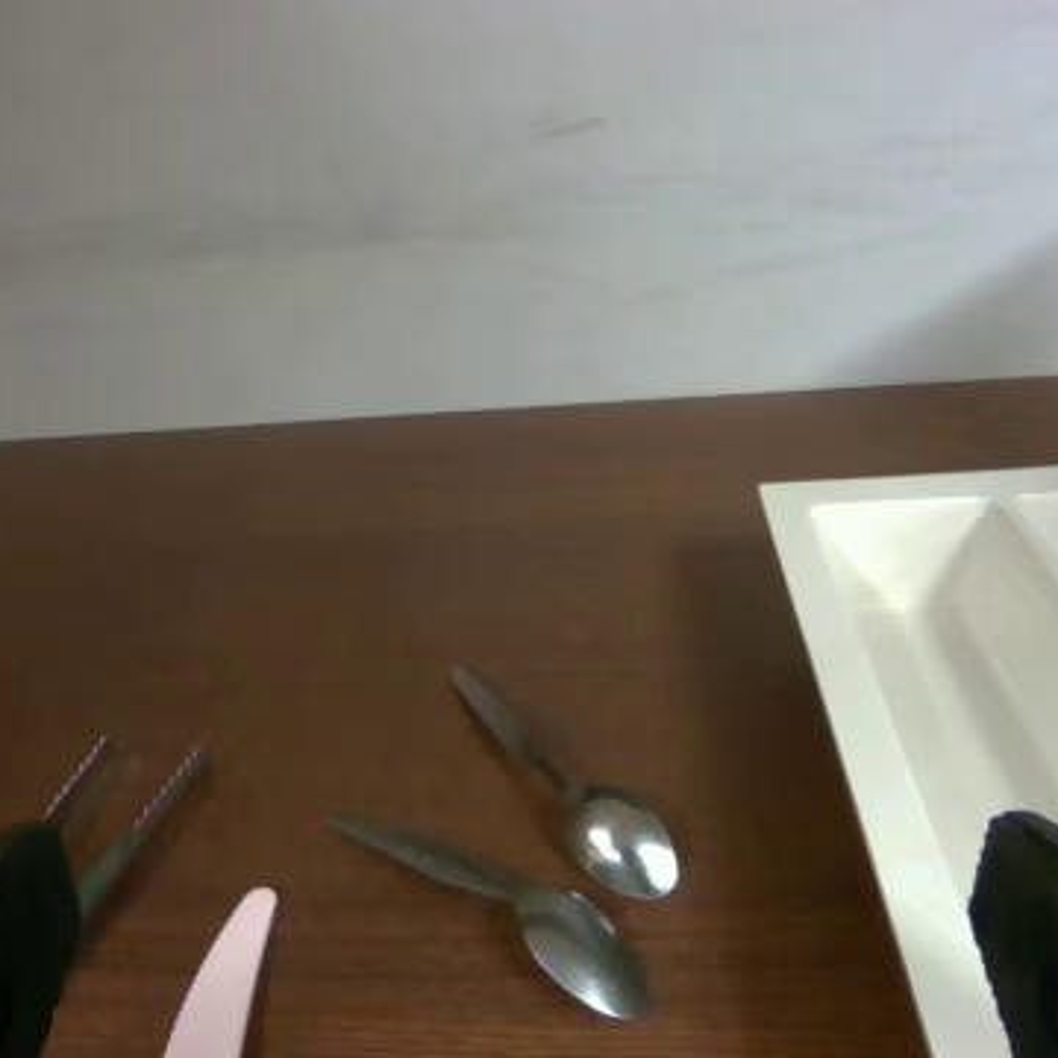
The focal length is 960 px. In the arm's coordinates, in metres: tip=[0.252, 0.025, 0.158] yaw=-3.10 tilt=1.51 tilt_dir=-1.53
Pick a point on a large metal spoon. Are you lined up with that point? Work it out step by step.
Large metal spoon: at (618, 836)
Where the gripper would land, going straight down: below the picture
Gap right in the picture ≈ 0.012 m
Gap up in the picture ≈ 0.145 m
Picture right, in the arm's axes = (cos(yaw), sin(yaw)) = (cos(-3.10), sin(-3.10)) = (-0.999, -0.042)
Picture up, in the arm's axes = (-sin(yaw), cos(yaw)) = (0.042, -0.999)
Move = gap right · picture right + gap up · picture up = 0.012 · (-0.999, -0.042) + 0.145 · (0.042, -0.999) = (-0.006, -0.145) m
Goal = tip + move = (0.252, 0.025) + (-0.006, -0.145) = (0.246, -0.120) m
Distance to move = √((-0.006)² + (-0.145)²) = 0.145 m
Lined up (within 0.02 m)? 0.145 ≥ 0.02, so no
